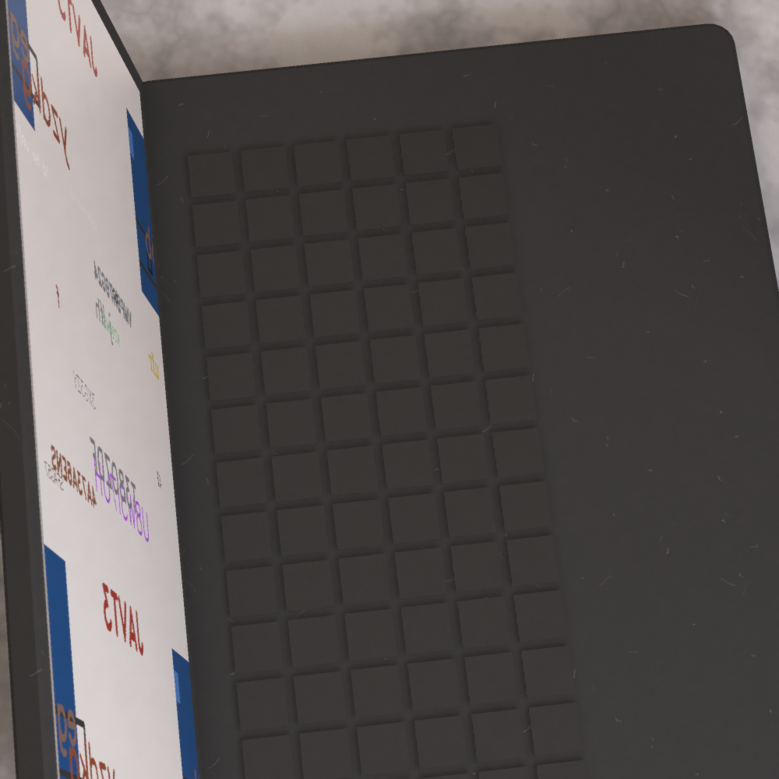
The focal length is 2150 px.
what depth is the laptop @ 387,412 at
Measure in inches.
Close to 29 inches.
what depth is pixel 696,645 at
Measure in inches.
Close to 28 inches.
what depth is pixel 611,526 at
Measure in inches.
Close to 29 inches.
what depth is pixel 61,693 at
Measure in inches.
Close to 21 inches.
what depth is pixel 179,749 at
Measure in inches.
Close to 26 inches.
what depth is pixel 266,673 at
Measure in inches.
Close to 28 inches.
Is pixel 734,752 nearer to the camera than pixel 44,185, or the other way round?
It looks like pixel 44,185 is nearer.
